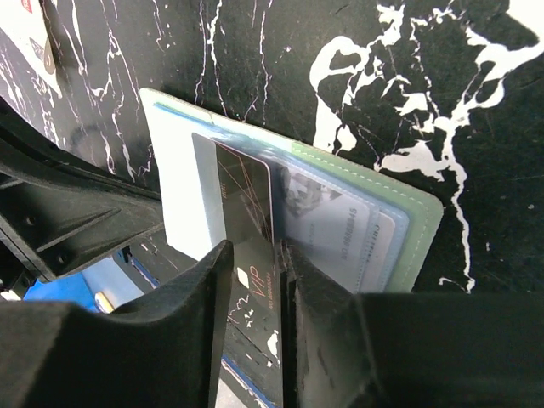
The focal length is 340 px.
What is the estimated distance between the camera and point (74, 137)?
0.321m

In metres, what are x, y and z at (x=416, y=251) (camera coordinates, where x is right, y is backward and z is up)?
(0.047, -0.109, -0.014)

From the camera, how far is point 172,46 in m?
0.153

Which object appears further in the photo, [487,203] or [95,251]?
[95,251]

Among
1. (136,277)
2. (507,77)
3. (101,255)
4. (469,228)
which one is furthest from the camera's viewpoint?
(136,277)

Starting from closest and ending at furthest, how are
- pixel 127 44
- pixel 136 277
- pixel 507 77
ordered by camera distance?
pixel 507 77
pixel 127 44
pixel 136 277

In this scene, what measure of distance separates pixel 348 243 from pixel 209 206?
0.265 feet

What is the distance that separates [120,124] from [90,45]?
0.051 metres

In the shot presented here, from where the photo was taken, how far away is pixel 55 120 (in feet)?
1.105

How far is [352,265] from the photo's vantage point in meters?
0.126

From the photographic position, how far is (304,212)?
0.132m

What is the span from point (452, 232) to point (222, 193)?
0.329ft

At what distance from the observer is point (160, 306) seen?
76mm

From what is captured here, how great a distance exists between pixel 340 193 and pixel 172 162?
9.9cm

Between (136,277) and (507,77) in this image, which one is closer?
(507,77)

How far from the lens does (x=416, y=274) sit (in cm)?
11.5

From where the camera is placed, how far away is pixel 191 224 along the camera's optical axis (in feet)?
0.637

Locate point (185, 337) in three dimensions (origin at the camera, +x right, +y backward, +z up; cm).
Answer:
(-1.9, -7.1, -2.8)

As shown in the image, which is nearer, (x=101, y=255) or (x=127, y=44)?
(x=127, y=44)

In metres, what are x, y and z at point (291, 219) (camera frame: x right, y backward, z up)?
(0.008, -0.139, -0.005)

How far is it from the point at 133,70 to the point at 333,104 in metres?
0.133

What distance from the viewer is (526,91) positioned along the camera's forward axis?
0.074 m

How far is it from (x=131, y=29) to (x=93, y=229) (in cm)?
11.4
